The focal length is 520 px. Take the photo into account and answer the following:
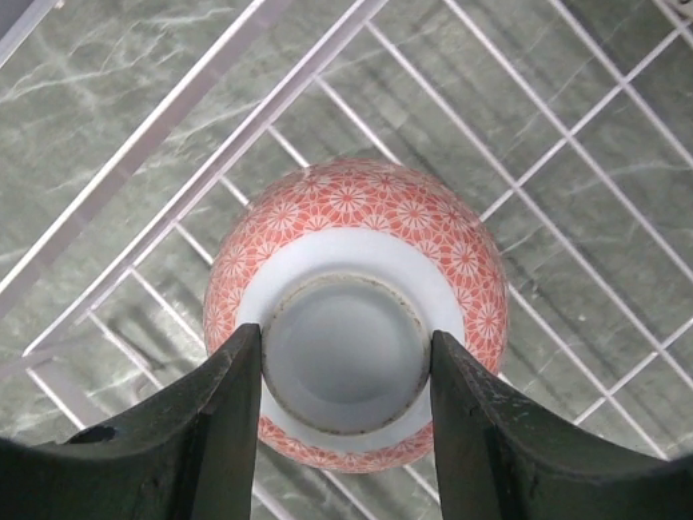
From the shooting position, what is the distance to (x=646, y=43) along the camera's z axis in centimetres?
22.5

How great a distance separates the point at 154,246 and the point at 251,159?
2.46 inches

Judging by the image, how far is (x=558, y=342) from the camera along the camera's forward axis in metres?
0.241

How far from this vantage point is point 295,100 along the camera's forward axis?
0.238m

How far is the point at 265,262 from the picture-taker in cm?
15.8

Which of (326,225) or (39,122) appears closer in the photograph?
(326,225)

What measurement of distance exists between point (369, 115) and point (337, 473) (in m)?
0.171

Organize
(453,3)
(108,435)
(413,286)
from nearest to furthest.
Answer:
(108,435) < (413,286) < (453,3)

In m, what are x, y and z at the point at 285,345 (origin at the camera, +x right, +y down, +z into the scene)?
(-0.017, 0.024, 0.144)

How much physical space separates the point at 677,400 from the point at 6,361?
329mm

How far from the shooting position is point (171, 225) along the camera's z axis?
0.248 meters

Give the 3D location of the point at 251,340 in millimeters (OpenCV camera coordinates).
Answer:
(-24, 20, 133)

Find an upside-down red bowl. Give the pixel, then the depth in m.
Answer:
[358,222], 0.156 m

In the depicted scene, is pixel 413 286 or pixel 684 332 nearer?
pixel 413 286

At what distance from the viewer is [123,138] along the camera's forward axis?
0.246 metres

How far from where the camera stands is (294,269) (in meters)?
0.153

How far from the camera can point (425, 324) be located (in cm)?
14.6

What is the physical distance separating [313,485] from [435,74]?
20.2 centimetres
